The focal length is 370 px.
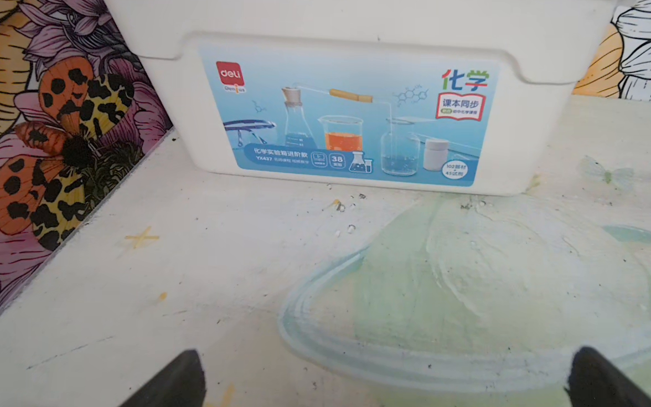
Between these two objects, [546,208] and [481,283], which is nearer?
[481,283]

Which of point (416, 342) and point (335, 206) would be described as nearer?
point (416, 342)

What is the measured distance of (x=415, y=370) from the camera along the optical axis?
0.650 ft

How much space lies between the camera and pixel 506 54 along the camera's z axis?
0.185 m

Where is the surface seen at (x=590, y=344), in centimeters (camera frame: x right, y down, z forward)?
(14.8, 7.4, 19.2)

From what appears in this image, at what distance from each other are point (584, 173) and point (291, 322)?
0.251m

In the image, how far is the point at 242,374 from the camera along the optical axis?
8.53 inches

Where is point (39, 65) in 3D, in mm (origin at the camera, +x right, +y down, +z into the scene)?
(-210, -99, 315)

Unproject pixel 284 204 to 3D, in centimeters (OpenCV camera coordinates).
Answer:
(-2.8, -0.1, 29.5)

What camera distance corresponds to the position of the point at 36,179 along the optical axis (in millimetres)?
331

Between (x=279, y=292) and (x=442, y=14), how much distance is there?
0.589ft

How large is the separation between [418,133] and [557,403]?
0.527ft

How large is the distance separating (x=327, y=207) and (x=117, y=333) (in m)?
0.142

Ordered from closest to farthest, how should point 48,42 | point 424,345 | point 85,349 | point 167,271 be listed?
point 424,345 → point 85,349 → point 167,271 → point 48,42

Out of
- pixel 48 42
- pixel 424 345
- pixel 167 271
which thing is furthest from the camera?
pixel 48 42

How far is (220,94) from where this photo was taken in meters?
0.259

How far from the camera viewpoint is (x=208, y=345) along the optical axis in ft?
0.760

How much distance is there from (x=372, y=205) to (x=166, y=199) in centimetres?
16.0

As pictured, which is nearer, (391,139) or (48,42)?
(391,139)

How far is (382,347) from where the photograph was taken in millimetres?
210

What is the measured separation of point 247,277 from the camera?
10.12 inches

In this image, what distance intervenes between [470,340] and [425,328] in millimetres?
25

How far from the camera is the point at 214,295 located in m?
0.253
